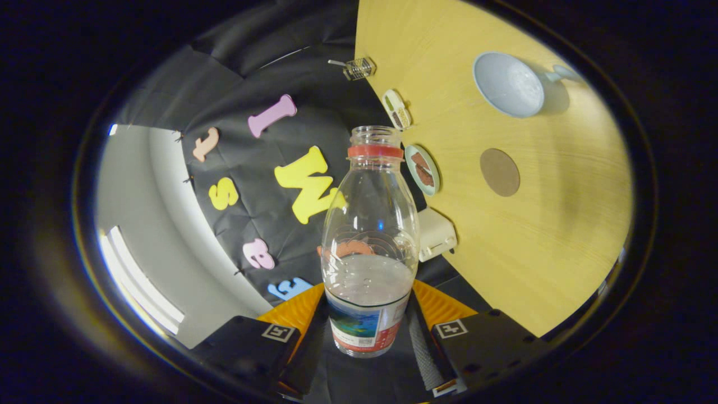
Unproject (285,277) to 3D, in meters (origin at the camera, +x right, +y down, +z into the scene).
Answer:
(-0.547, 0.543, 1.108)

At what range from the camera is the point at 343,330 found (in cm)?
10.5

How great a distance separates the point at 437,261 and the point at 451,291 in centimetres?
22.5

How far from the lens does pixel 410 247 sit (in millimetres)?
102

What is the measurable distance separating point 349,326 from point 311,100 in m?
0.974

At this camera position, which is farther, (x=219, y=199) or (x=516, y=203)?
(x=219, y=199)

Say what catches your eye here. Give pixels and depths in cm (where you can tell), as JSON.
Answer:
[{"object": "matt wood-grain table", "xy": [538, 235]}, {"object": "clear glossy plastic bottle", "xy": [370, 235]}, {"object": "coaster", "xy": [499, 171], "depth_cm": 25.2}, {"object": "smooth cup", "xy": [509, 84]}]

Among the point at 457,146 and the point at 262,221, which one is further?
the point at 262,221

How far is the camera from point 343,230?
0.098m

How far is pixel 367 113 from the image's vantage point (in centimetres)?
73.4

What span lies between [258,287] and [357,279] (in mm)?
1541

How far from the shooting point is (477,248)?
17.98 inches

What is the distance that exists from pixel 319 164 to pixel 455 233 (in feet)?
2.216

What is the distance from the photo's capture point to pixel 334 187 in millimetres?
862

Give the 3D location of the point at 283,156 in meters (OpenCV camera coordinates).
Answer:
(-0.410, -0.307, 0.837)

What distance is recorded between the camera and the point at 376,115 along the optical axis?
73.5 cm

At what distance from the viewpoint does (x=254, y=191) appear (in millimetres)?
926

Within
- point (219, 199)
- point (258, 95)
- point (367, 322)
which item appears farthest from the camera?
point (219, 199)
